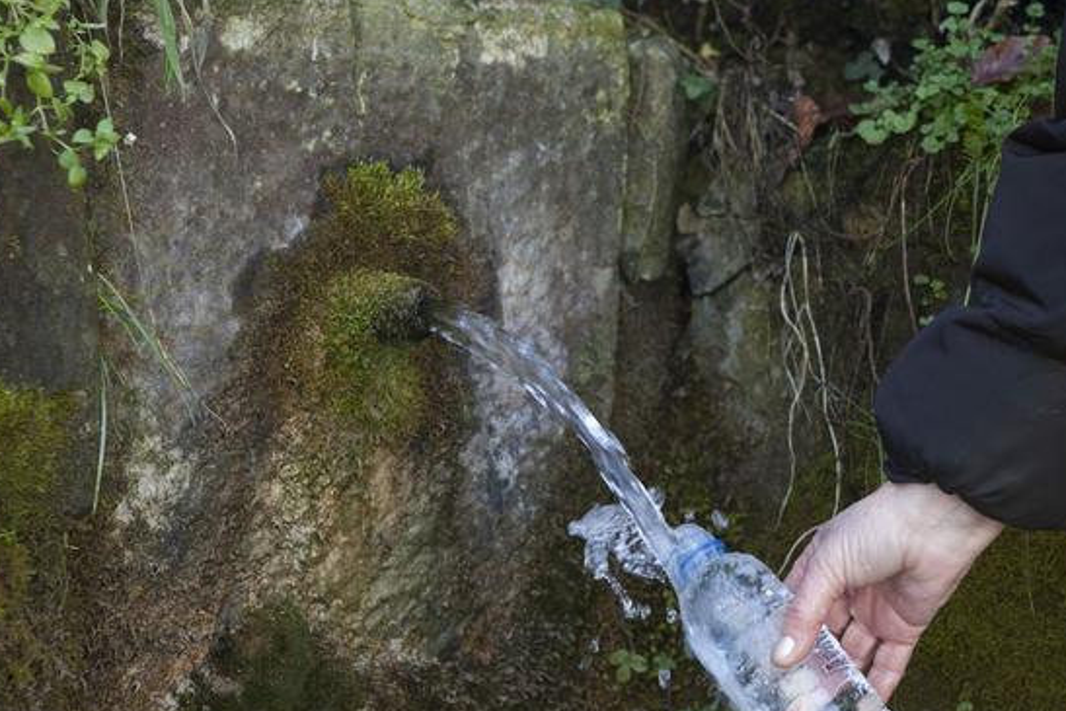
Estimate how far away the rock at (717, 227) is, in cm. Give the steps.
Edge pixels: (715, 176), (715, 293)
Physical size: about 22.6 cm
Apparent size = 293 - 176 = 117 px
Focal length: about 1420 px
Depth = focal length * physical size / apparent size = 1420 * 22.6 / 117 = 274.3 cm
